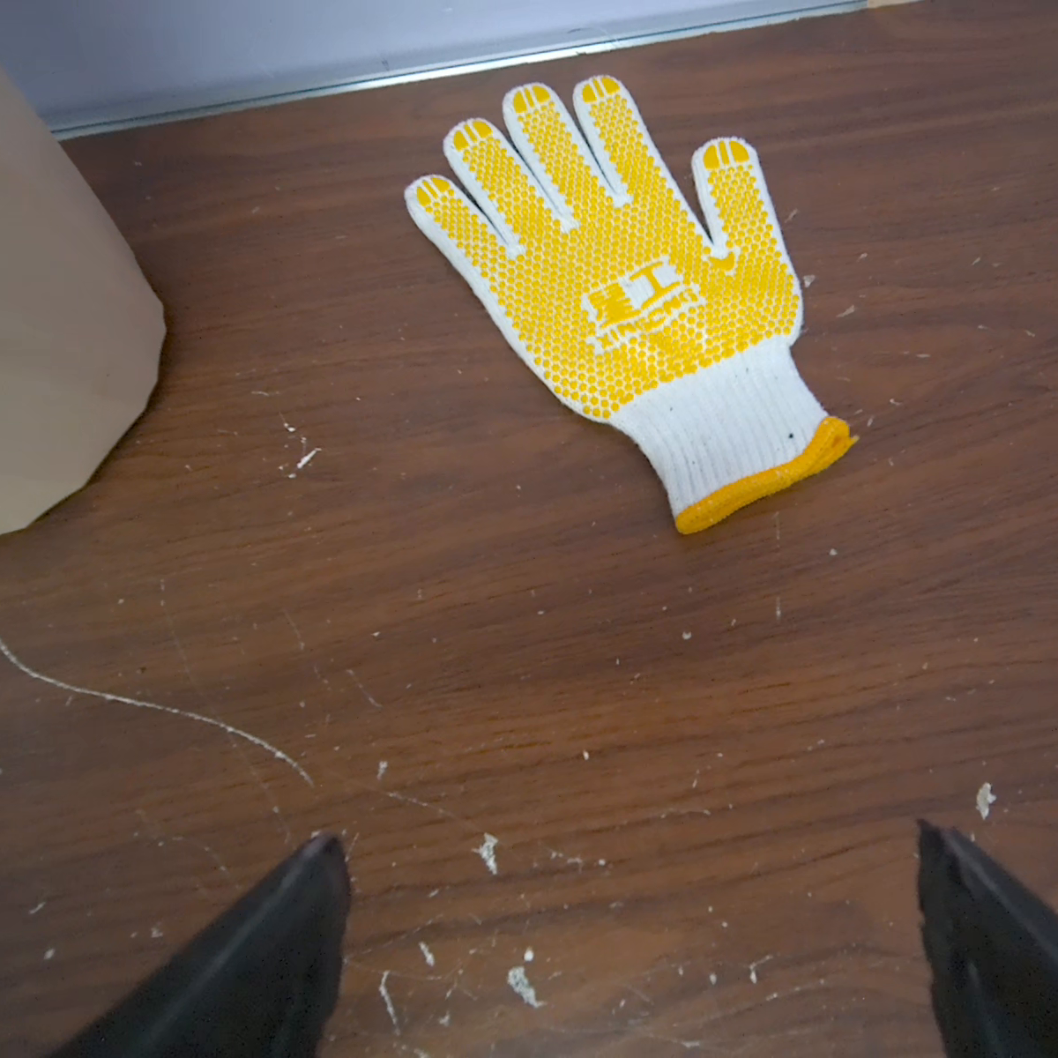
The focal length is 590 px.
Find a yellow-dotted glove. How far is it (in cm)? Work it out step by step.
Location: (648, 310)
Edge pixels: (540, 376), (769, 197)
Apparent size = √((769 − 540)² + (376 − 197)²) = 291 px
Actual size ≈ 13.2 cm
Distance = focal length × actual size ÷ apparent size = 590 × 13.2 ÷ 291 = 26.8 cm
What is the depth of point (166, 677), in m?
0.21
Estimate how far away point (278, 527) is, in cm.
22.7
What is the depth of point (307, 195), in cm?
27.9
